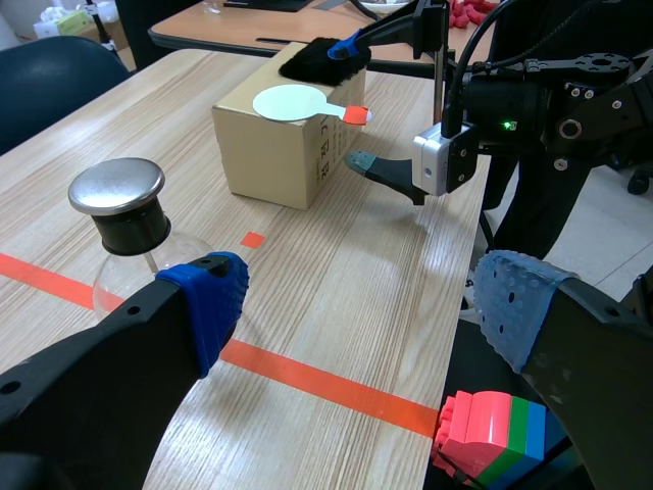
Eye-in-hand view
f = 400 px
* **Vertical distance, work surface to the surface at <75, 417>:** 0.217 m
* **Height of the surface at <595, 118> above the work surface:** 0.148 m
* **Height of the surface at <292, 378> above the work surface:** 0.000 m
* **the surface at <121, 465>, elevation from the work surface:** 0.199 m
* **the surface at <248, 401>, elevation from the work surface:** 0.000 m
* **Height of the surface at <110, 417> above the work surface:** 0.208 m
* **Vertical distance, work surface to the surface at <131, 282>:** 0.094 m
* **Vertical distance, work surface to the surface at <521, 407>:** 0.047 m
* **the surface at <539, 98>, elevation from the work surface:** 0.152 m
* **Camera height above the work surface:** 0.285 m
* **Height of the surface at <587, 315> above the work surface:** 0.214 m
